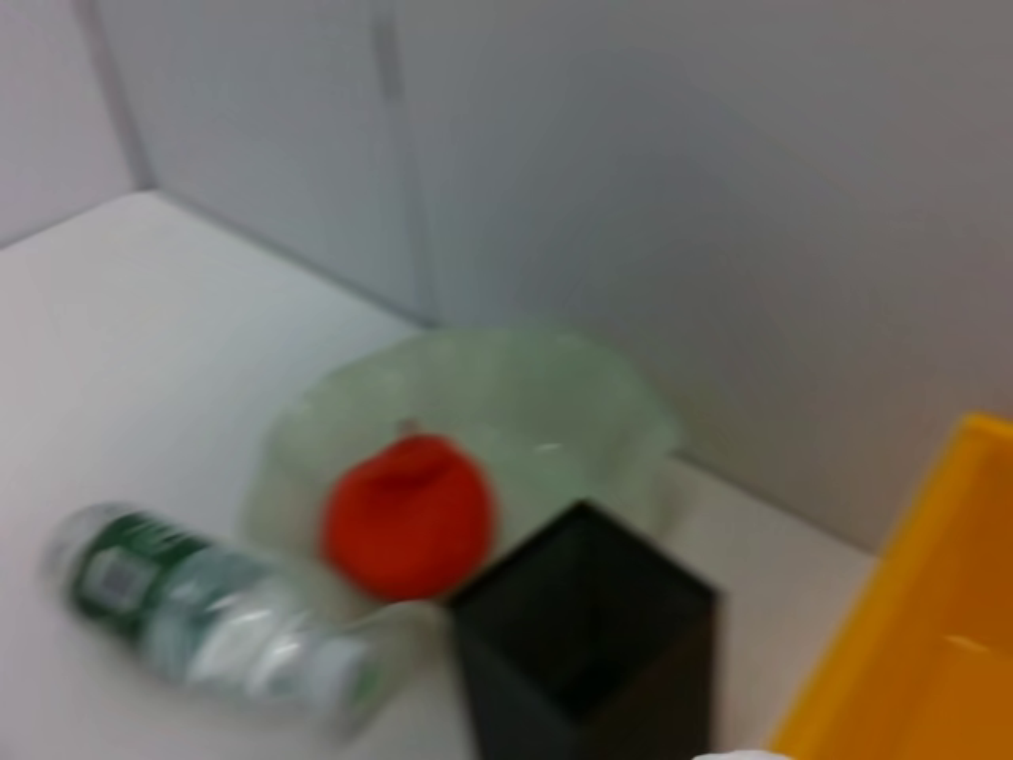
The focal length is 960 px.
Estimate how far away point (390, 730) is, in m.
0.424
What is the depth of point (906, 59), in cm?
34.2
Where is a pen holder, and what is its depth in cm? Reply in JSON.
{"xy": [586, 632], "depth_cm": 41.2}
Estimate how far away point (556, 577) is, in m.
0.377
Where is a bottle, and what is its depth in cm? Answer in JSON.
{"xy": [208, 610], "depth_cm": 42.2}
